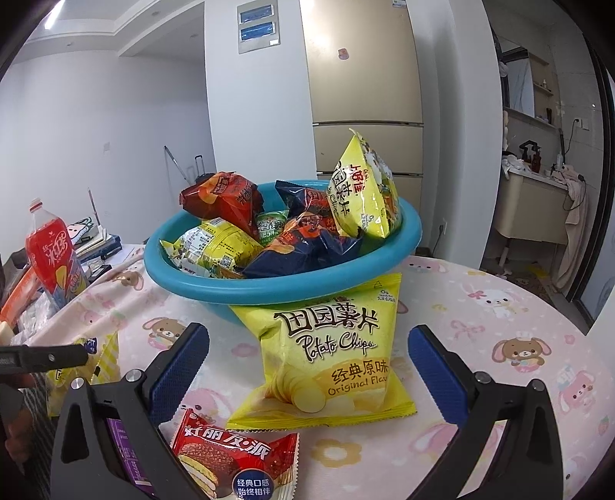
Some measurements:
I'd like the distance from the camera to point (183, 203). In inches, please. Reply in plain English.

Looking through the camera, point (183, 203) is about 12 in away.

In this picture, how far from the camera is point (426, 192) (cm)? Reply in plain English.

The estimated depth of point (426, 192) from the camera is 150 cm.

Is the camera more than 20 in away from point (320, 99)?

yes

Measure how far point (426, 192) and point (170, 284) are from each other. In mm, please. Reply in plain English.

Taking depth into account, point (426, 192) and point (170, 284) are 1724 mm apart.

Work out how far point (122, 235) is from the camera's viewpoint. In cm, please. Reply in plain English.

The distance between the lens and point (122, 235) is 204 cm.

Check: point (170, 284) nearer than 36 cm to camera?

yes

